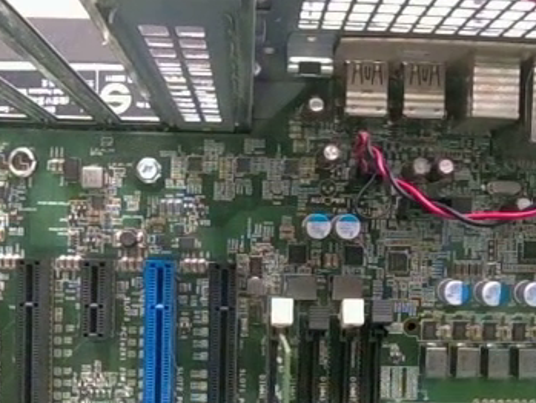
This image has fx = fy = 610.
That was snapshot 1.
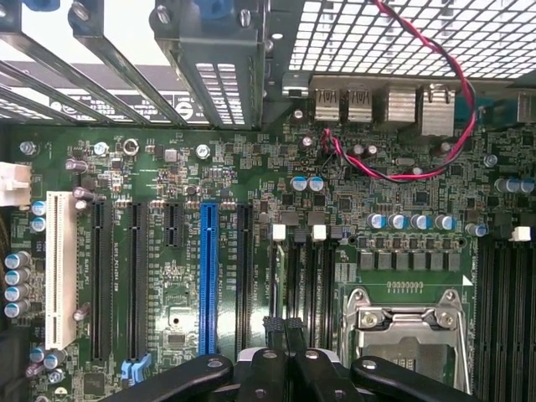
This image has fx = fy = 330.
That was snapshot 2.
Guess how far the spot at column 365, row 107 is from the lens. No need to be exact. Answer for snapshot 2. ~18 centimetres
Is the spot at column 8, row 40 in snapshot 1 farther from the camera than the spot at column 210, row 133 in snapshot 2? nope
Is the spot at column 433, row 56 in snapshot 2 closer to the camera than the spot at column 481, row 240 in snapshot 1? yep
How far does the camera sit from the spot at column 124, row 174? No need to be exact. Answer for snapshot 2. ~19 centimetres
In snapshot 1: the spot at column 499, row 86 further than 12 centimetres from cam yep
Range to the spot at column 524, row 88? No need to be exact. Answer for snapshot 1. ~18 centimetres
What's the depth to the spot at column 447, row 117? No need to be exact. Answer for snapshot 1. ~20 centimetres
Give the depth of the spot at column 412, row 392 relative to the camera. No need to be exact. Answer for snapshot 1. ~20 centimetres
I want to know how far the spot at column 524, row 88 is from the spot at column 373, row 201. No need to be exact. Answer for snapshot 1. ~6 centimetres
